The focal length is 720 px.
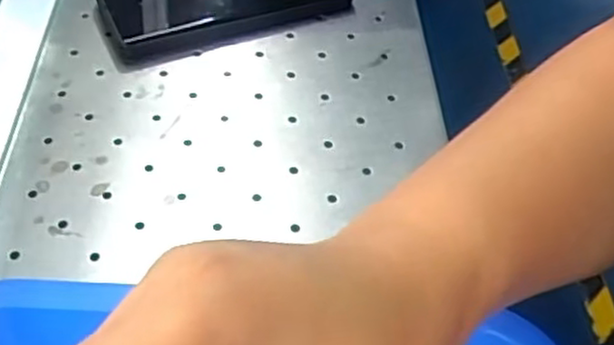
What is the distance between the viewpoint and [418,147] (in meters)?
0.406

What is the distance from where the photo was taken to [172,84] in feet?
1.415

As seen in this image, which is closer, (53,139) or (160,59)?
(53,139)

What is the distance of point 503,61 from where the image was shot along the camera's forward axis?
1616mm

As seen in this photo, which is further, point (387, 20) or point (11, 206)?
point (387, 20)

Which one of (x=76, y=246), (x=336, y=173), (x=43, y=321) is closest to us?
(x=43, y=321)

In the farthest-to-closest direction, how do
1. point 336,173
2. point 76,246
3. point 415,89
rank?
point 415,89
point 336,173
point 76,246

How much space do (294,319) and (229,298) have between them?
0.015 meters

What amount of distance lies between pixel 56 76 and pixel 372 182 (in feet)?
0.673

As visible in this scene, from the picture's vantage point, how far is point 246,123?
16.03 inches

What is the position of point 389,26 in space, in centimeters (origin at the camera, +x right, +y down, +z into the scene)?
(5.4, -9.6, 48.0)

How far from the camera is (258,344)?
149 millimetres

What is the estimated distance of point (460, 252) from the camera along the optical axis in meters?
0.203

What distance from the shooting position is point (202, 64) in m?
0.449

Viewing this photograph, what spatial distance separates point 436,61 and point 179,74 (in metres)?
1.211

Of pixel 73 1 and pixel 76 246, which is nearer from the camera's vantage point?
pixel 76 246

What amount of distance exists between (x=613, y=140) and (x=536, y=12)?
160.1cm

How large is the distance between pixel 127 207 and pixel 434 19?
4.638 ft

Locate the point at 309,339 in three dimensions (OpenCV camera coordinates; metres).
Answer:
(0.001, 0.036, 0.154)

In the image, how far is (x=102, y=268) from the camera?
1.127ft

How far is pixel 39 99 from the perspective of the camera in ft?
1.374

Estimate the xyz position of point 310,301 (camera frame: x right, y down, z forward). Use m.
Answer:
(0.001, 0.028, 0.157)

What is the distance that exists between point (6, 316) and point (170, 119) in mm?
158
